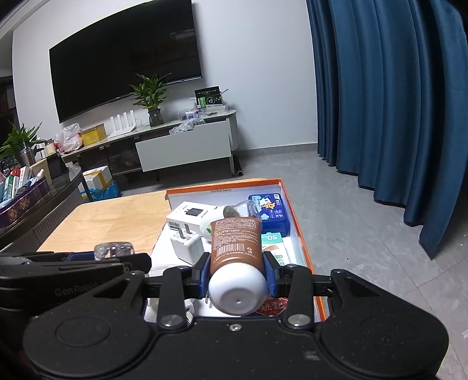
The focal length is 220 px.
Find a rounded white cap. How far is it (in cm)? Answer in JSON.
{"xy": [237, 290], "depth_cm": 10.1}
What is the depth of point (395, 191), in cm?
92.4
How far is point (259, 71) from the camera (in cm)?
146.1
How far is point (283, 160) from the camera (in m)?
1.680
